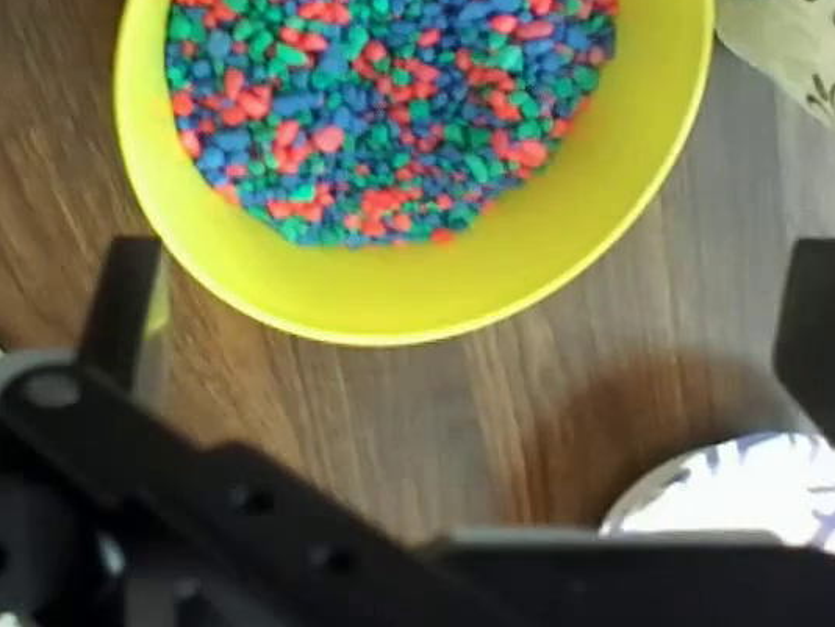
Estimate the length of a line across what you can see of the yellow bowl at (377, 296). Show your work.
True size ≈ 17.5 cm
Opposite edges: (116, 50), (709, 50)
Size in the image = 709 - 116 = 593 px
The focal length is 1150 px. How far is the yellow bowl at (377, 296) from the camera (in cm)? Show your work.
Distance = focal length · true size / size in the image = 1150 · 17.5 / 593 = 33.9 cm
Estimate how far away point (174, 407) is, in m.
0.43
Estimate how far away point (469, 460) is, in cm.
47.4
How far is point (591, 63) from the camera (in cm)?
36.3
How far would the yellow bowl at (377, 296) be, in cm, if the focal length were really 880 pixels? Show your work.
Distance = focal length · true size / size in the image = 880 · 17.5 / 593 = 26.0 cm
